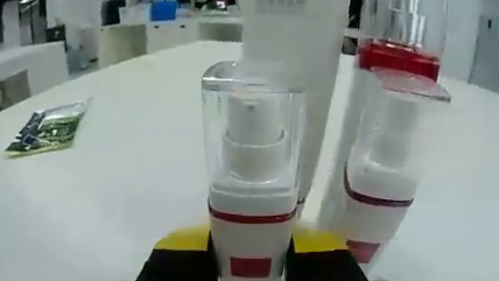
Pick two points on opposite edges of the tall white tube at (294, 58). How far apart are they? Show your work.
Actual span ≈ 4.5 cm
Opposite edges: (243, 51), (337, 65)
Span in pixels = √((337 − 243)² + (65 − 51)²) = 95 px
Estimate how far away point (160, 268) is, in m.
0.07
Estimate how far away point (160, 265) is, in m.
0.07
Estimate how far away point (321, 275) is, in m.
0.07
